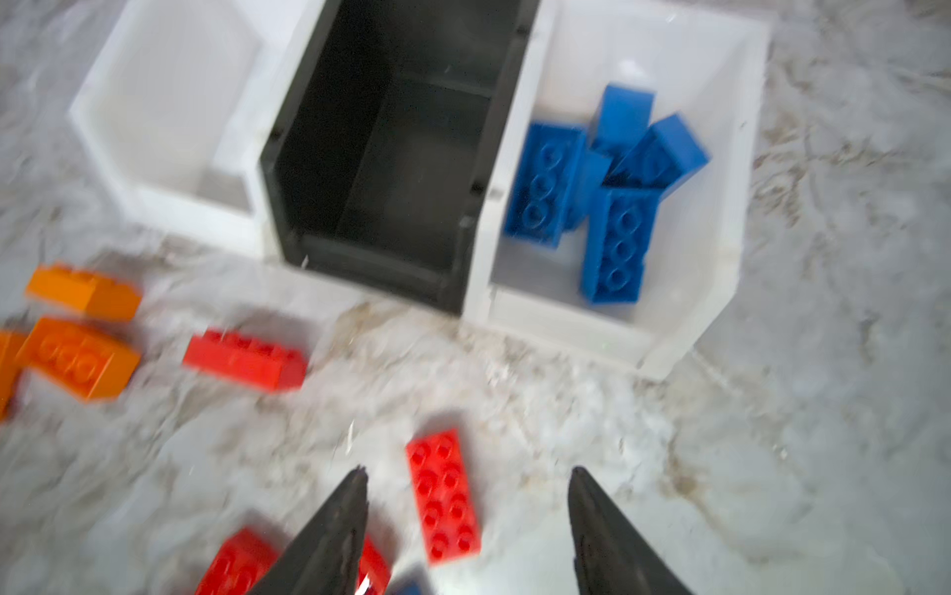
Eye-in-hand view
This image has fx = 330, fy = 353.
[request] If the orange brick @ <84, 292> tows the blue lego @ <622, 207> behind it, which way is the pair heading in the image, left or right?
[reply] left
[request] Suppose the wrist-camera picture is spun 180 degrees. Of the red lego @ <437, 469> or the orange brick @ <84, 292>, which ends up closer to the image's top?
[reply] the red lego
[request] Would the centre of the photo get closer to the blue lego @ <622, 207> if the blue lego @ <622, 207> were nudged slightly leftward?
[reply] yes
[request] If the robot was trying to centre the orange brick @ <84, 292>, did its aim overshoot to the right?
[reply] yes
[request] If pixels are streamed from the bottom row upward, does the orange brick @ <84, 292> arrive before the red lego @ <437, 469>?
[reply] no
